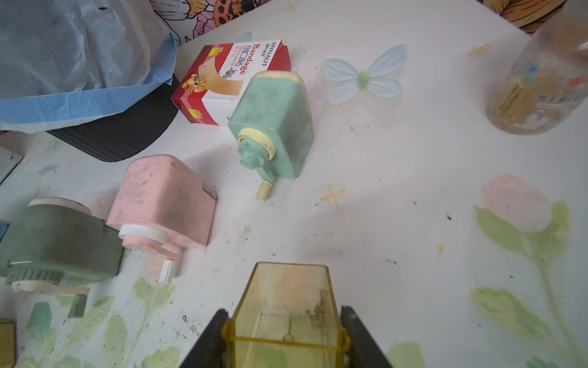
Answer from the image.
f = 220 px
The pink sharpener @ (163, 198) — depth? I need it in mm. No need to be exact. ~169 millimeters
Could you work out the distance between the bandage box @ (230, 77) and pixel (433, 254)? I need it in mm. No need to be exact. ~276 millimeters
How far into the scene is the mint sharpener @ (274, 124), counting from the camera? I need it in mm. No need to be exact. ~173 millimeters
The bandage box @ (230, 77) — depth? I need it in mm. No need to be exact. ~272 millimeters
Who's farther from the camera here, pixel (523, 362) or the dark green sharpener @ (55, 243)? The dark green sharpener @ (55, 243)
